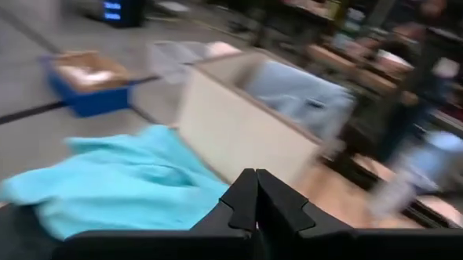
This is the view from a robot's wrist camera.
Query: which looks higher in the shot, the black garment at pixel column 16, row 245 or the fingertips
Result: The fingertips
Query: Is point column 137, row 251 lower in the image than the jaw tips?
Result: Yes
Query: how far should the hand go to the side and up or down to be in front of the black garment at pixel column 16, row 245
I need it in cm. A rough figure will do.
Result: Left 30 cm; down 19 cm
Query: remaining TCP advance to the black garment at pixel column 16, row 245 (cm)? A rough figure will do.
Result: 17 cm
